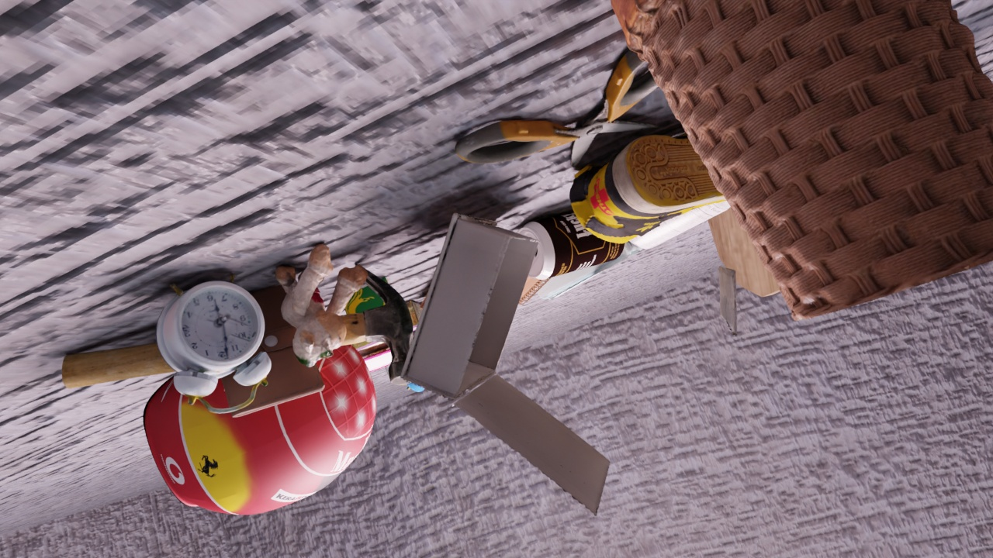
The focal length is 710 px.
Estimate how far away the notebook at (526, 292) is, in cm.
98.7
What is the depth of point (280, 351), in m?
0.675
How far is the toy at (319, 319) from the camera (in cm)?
66.3
